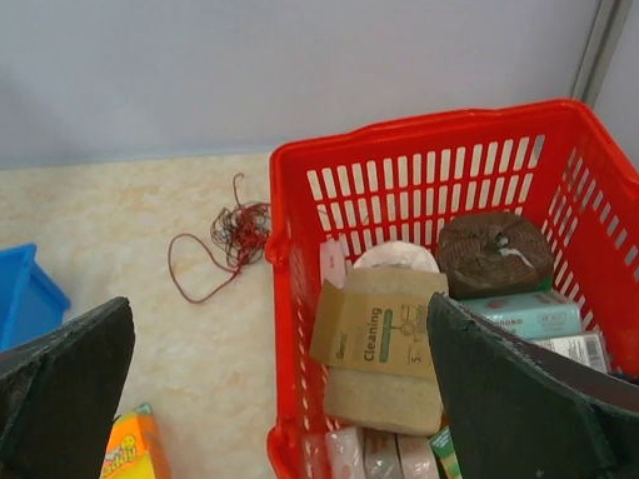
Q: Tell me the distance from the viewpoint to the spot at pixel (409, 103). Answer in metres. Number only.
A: 0.802
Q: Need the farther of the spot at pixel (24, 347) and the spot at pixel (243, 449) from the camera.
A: spot at pixel (243, 449)
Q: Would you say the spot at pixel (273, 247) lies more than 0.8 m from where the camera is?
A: No.
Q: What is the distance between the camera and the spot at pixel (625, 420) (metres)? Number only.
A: 0.065
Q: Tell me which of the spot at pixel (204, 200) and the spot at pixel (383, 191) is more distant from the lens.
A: spot at pixel (204, 200)
